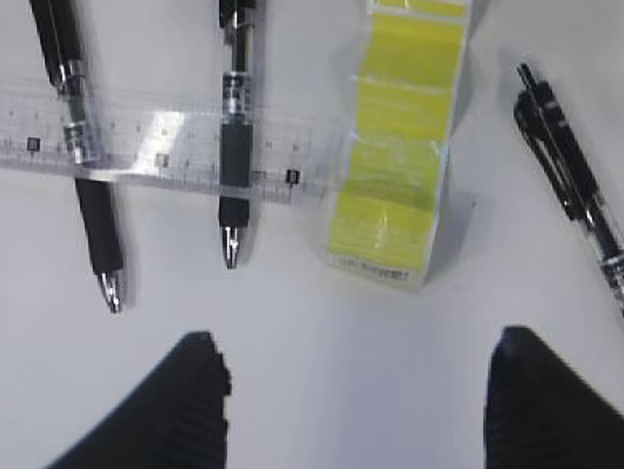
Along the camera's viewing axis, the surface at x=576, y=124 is 27.8cm out.
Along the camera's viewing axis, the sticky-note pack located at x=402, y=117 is 28.4cm out.
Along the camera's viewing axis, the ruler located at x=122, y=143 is 30.0cm out.
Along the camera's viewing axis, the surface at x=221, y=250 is 30.7cm out.
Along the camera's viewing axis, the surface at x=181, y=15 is 30.2cm out.
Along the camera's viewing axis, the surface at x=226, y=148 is 29.2cm out.
